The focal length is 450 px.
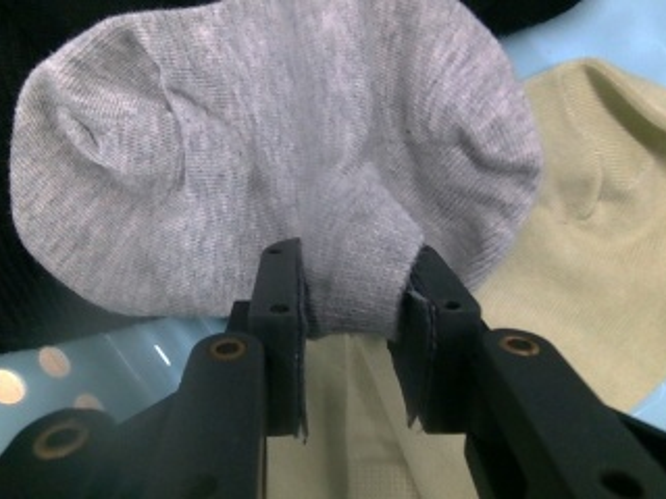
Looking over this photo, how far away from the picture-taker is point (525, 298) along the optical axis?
117mm

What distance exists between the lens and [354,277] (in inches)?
3.40

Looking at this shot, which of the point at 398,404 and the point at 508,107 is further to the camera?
the point at 398,404

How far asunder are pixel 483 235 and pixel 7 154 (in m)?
0.114

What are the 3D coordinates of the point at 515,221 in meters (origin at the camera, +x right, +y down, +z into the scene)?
(0.036, -0.006, 0.092)

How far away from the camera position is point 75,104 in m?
0.086

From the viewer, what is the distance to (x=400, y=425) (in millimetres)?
114

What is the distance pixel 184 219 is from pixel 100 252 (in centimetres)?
1.9

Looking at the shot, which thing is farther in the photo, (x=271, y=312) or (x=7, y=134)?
(x=7, y=134)

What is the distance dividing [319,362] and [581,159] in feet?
0.279

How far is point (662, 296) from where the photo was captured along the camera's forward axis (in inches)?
4.55

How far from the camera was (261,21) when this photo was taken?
0.092 m

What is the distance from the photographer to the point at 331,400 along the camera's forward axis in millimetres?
121

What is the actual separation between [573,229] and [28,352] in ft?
0.455

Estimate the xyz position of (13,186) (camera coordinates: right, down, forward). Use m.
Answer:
(-0.077, -0.015, 0.103)

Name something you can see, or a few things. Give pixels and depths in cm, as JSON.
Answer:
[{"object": "grey sock", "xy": [282, 156], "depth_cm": 9.4}]

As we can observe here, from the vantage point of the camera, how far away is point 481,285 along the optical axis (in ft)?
0.344

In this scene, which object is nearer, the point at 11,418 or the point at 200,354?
the point at 200,354
